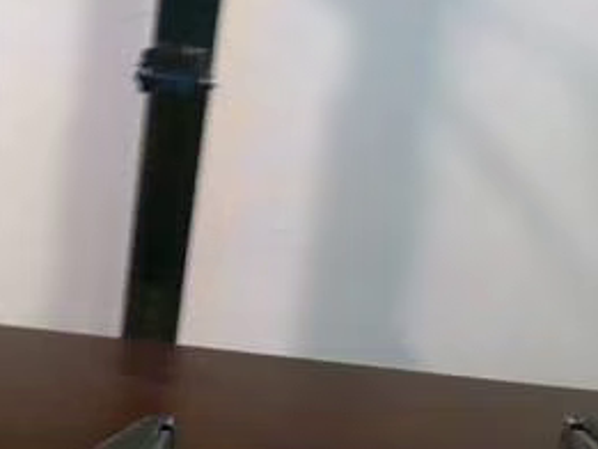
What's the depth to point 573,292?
About 829 mm.
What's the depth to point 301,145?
About 772 mm.
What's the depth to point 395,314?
About 815 mm.
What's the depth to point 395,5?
About 756 mm.
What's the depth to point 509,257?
About 815 mm.
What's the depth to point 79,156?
About 732 mm.
